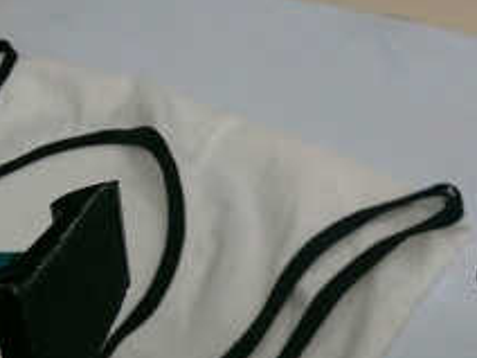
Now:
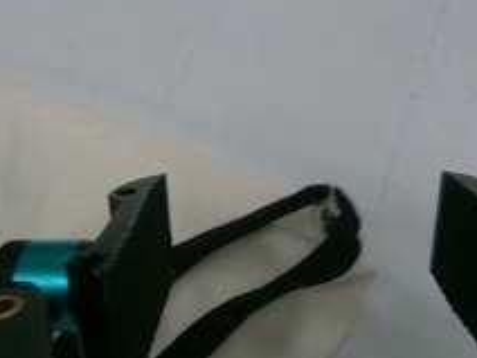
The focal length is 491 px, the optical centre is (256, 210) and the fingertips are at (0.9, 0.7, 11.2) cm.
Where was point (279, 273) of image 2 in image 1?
[414, 225]
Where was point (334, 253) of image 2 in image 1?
[447, 215]
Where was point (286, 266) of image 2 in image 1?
[418, 222]
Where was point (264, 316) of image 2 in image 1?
[405, 244]
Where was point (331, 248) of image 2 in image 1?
[445, 214]
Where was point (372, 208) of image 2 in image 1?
[469, 197]
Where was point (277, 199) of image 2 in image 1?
[413, 190]
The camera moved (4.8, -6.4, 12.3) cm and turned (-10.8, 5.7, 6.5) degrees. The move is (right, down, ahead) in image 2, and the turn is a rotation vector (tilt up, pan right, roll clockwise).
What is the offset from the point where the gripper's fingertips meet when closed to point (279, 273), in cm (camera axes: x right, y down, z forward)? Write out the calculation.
Match in image 1: (414, 225)
Lens distortion: small
With the camera's turn undone = (414, 225) rotated by (10.8, -5.7, -6.5) degrees = (359, 118)
Parallax in y = 118 − 273 = -155 px
Pixels from centre = 118 − 210 = -92 px
Depth = (focal length × move down − pixels from centre × move ahead) / parallax = (491 × (-6.4) − (-92) × 12.3) / (-155) = (-3142.4 − (-1131.6)) / (-155) = -2010.8 / (-155) = 13.0 cm
Right of the camera = (x − centre x) × depth / focal length = (279 − 256) × 13.0 / 491 = 0.6 cm
Down from the camera = (y − centre y) × depth / focal length = (273 − 210) × 13.0 / 491 = 1.7 cm
From the fingertips = (right, down, depth) − fingertips = (0.6, 1.7, 13.0) − (0.9, 0.7, 11.2) = (-0.3, 1.0, 1.8) cm
If I closed now, would that point be between the fingertips? maybe
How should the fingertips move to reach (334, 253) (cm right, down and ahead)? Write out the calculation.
Match in image 1: (447, 215)
Lens distortion: small
With the camera's turn undone = (447, 215) rotated by (10.8, -5.7, -6.5) degrees = (390, 104)
Parallax in y = 104 − 253 = -149 px
Pixels from centre = 104 − 210 = -106 px
Depth = (focal length × move down − pixels from centre × move ahead) / parallax = (491 × (-6.4) − (-106) × 12.3) / (-149) = (-3142.4 − (-1303.8)) / (-149) = -1838.6 / (-149) = 12.3 cm
Right of the camera = (x − centre x) × depth / focal length = (334 − 256) × 12.3 / 491 = 2.0 cm
Down from the camera = (y − centre y) × depth / focal length = (253 − 210) × 12.3 / 491 = 1.1 cm
From the fingertips = (right, down, depth) − fingertips = (2.0, 1.1, 12.3) − (0.9, 0.7, 11.2) = (1.1, 0.4, 1.1) cm
If I closed now, would that point be between the fingertips? maybe
